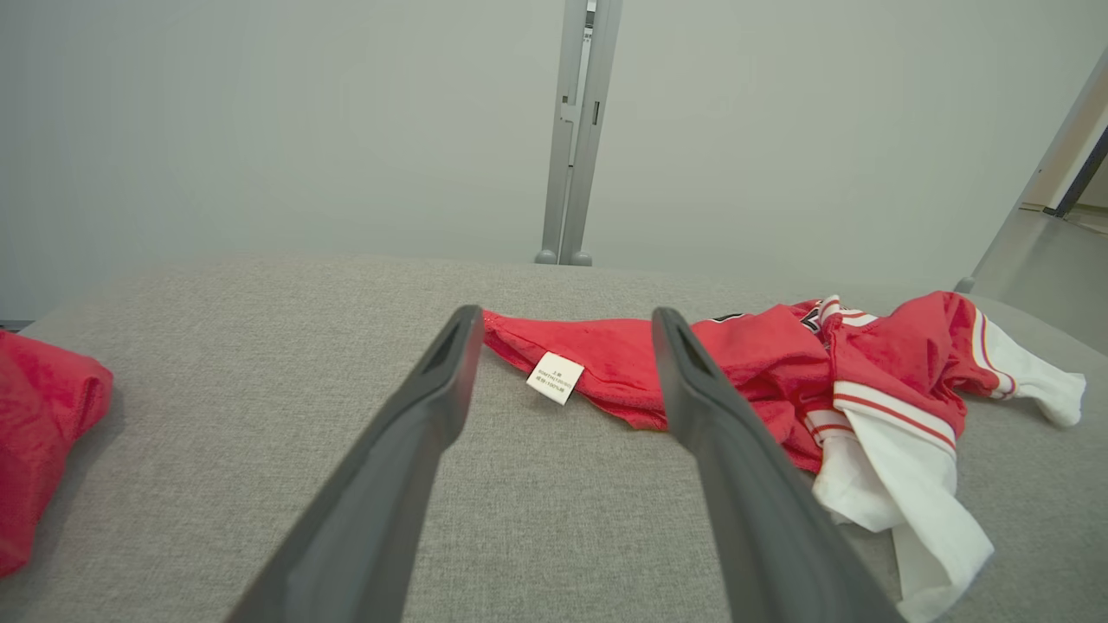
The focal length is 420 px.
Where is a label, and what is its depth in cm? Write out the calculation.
Location: (555, 376)
Endpoints: (544, 395), (564, 357)
Size in the image = sqrt((564 - 544)**2 + (395 - 357)**2) = 43 px
Actual size ~ 2.6 cm
Depth = focal length * actual size / size in the image = 420 * 2.6 / 43 = 25.4 cm
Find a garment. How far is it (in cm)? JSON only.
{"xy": [752, 363], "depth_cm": 23.9}
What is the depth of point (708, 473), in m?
0.074
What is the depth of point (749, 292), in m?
0.443
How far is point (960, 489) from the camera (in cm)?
24.0
